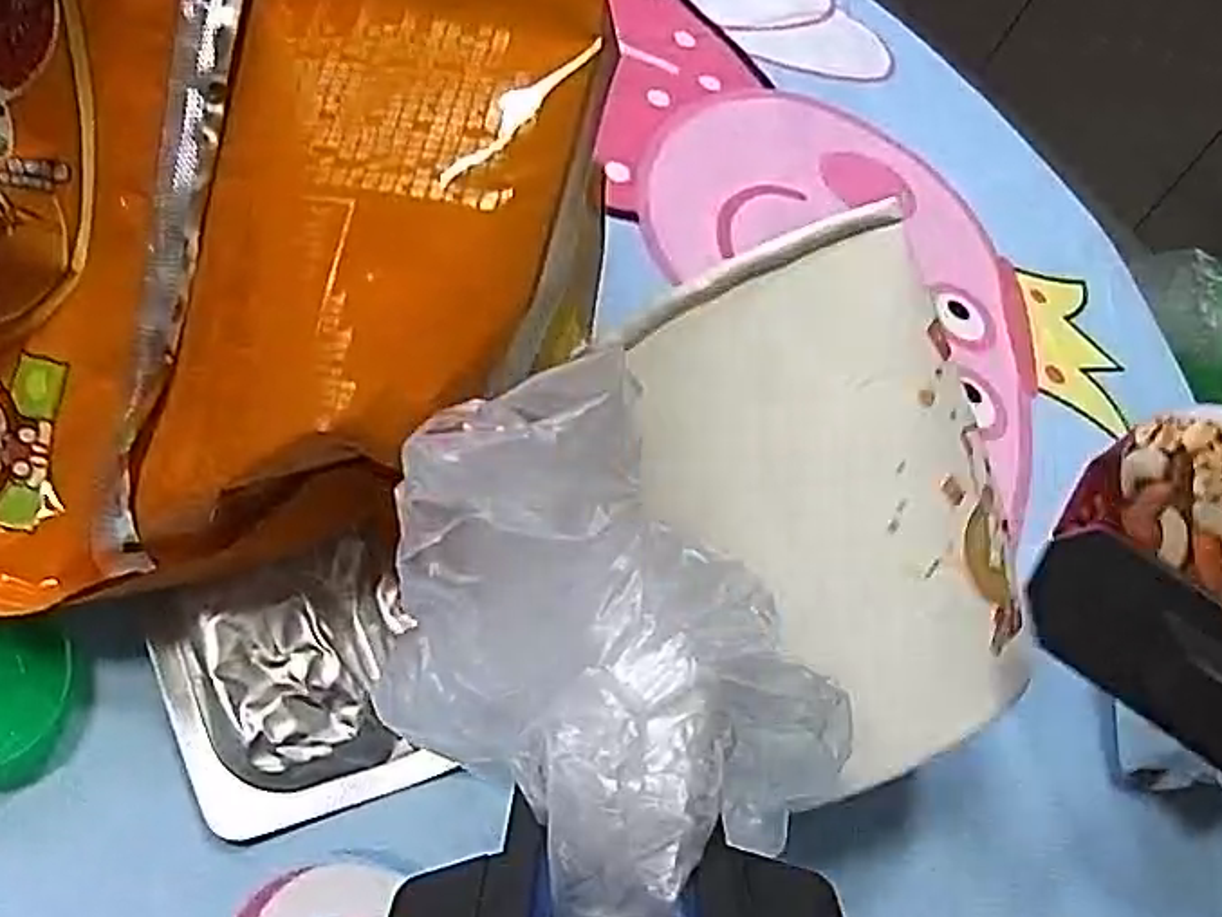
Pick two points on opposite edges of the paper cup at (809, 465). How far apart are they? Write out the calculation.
True size ≈ 7.9 cm
Opposite edges: (736, 258), (915, 764)
Size in the image = √((915 - 736)² + (764 - 258)²) = 537 px
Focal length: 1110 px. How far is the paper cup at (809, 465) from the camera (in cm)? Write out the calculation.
Distance from the camera = focal length · true size / size in the image = 1110 · 7.9 / 537 = 16.3 cm
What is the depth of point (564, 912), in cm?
9.5
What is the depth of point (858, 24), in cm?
34.5
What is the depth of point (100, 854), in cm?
15.6
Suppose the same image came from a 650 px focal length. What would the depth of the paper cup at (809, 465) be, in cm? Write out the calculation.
Distance from the camera = focal length · true size / size in the image = 650 · 7.9 / 537 = 9.6 cm
